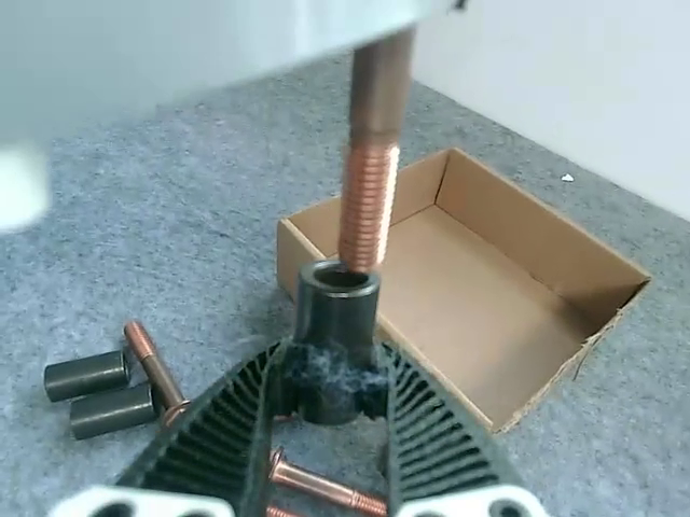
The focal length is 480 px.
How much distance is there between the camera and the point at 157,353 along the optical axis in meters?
0.248

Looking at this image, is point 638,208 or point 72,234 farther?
point 638,208

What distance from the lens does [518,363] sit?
279 millimetres

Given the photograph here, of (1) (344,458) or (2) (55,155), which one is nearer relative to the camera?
(1) (344,458)

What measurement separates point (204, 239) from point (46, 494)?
0.534ft

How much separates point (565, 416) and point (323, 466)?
0.433 ft

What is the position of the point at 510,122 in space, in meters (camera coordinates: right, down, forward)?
(0.147, -0.132, 0.471)

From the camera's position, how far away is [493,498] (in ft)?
0.245

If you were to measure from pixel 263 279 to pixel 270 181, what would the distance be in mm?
101

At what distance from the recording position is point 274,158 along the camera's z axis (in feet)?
1.283

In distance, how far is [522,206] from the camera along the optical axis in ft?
1.048

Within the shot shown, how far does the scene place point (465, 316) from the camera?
0.980ft

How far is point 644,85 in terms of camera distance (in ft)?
1.254

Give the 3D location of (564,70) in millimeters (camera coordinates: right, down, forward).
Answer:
(176, -161, 417)

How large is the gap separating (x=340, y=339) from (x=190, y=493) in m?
0.041

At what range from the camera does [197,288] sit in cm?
28.9

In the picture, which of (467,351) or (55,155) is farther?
(55,155)
